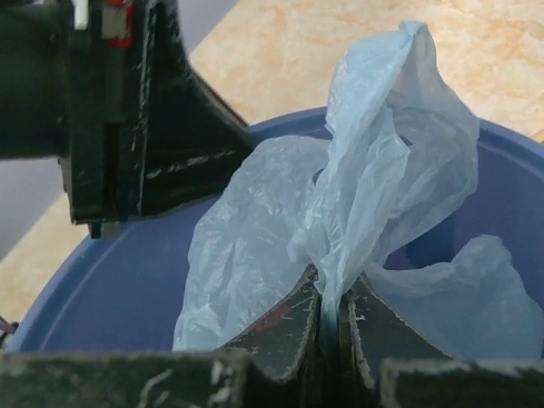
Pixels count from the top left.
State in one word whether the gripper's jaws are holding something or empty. Holding
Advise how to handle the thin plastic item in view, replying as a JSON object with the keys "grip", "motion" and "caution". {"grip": "pinch a gathered fold firmly", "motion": "lift slowly and steadily", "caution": "avoid snagging or tearing the thin plastic"}
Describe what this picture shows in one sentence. A black gripper holds a thin, light-blue plastic bag over a round blue container on a beige, marbled surface.
How far away from the viewer does the trash bag at (376, 169) sit? 4.6 inches
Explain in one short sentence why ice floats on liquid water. Ice is less dense than liquid water because its molecules are spaced farther apart in a crystal structure.
What's the depth of the surface at (468, 16) in this frame? 23.2 inches
